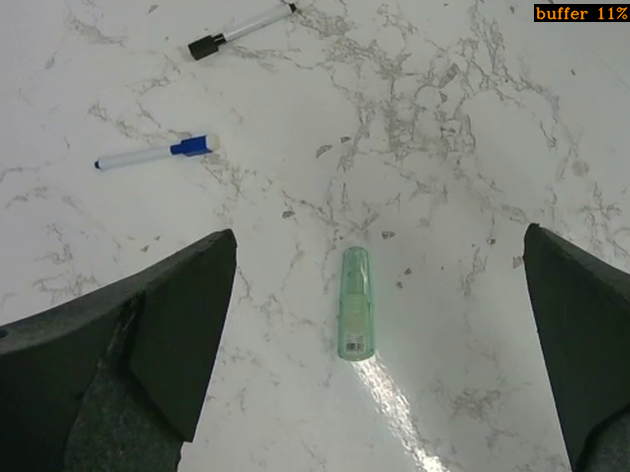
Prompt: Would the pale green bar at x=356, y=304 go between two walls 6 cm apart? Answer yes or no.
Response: Yes

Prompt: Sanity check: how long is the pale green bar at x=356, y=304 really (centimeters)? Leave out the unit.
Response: 8.5

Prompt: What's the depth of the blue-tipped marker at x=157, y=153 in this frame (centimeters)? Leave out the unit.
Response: 44.4

